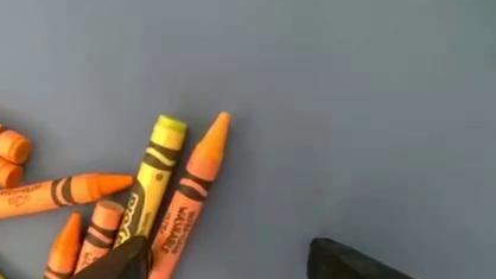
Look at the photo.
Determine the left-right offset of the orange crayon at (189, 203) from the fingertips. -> Left by 0.5 in
